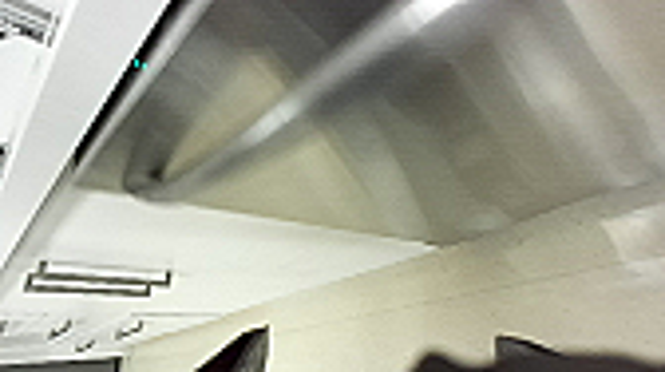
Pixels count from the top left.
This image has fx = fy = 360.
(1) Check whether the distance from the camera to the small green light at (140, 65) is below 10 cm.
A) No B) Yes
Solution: A
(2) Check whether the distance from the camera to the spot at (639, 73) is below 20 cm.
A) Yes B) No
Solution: B
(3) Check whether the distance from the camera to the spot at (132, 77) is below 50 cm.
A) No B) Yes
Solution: B
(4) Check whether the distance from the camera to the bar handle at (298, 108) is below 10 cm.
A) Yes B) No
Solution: B
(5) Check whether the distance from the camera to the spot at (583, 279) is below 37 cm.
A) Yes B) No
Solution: B
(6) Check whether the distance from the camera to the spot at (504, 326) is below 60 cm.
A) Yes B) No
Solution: B
